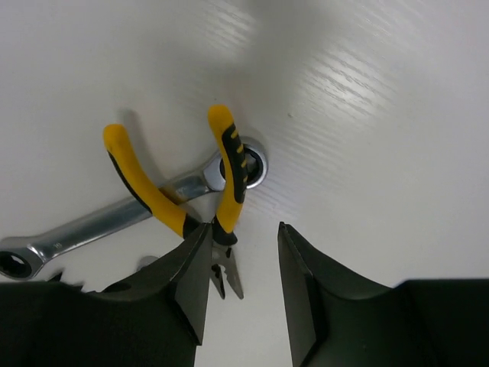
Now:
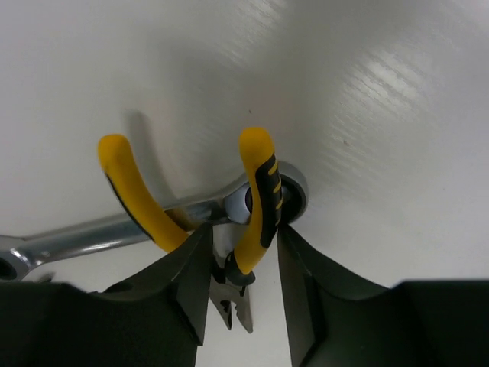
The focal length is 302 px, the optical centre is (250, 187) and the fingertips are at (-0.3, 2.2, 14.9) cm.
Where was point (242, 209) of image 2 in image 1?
[218, 177]
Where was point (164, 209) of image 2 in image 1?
[158, 187]
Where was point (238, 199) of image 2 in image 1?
[214, 169]
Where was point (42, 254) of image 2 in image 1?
[55, 247]
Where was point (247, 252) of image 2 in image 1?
[226, 211]
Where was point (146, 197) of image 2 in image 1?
[143, 176]
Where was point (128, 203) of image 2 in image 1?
[130, 181]
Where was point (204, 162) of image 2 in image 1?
[185, 145]
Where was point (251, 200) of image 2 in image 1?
[223, 166]
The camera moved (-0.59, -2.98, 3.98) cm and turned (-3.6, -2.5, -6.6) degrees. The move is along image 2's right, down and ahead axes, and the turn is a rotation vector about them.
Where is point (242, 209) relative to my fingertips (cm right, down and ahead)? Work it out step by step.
Same point in image 1: (218, 177)
Lens distortion: small
With the camera's turn undone = (218, 177) rotated by (3.6, 2.5, 6.6) degrees = (234, 155)
Shift in y = 155 - 209 = -54 px
Pixels from centre = 155 - 187 = -32 px
Depth = (focal length × move down - pixels from centre × move ahead) / shift = (302 × (-2.98) - (-32) × 3.98) / (-54) = (-899.96 - (-127.36)) / (-54) = -772.6 / (-54) = 14.3 cm
Right of the camera = (x - centre x) × depth / focal length = (242 - 250) × 14.3 / 302 = -0.4 cm
Down from the camera = (y - centre y) × depth / focal length = (209 - 187) × 14.3 / 302 = 1.0 cm
Offset = (right, down, depth) - fingertips = (-0.4, 1.0, 14.3) - (-0.3, 2.2, 14.9) = (-0.1, -1.2, -0.6) cm
Is that point where the fingertips would close? maybe
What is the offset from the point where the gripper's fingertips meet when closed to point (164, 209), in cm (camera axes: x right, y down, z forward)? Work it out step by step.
Same point in image 1: (158, 187)
Lens distortion: small
With the camera's turn undone = (158, 187) rotated by (3.6, 2.5, 6.6) degrees = (174, 158)
Shift in y = 158 - 209 = -51 px
Pixels from centre = 158 - 187 = -29 px
Depth = (focal length × move down - pixels from centre × move ahead) / shift = (302 × (-2.98) - (-29) × 3.98) / (-51) = (-899.96 - (-115.42)) / (-51) = -784.54 / (-51) = 15.4 cm
Right of the camera = (x - centre x) × depth / focal length = (164 - 250) × 15.4 / 302 = -4.4 cm
Down from the camera = (y - centre y) × depth / focal length = (209 - 187) × 15.4 / 302 = 1.1 cm
Offset = (right, down, depth) - fingertips = (-4.4, 1.1, 15.4) - (-0.3, 2.2, 14.9) = (-4.1, -1.1, 0.5) cm
Is that point where the fingertips would close? maybe
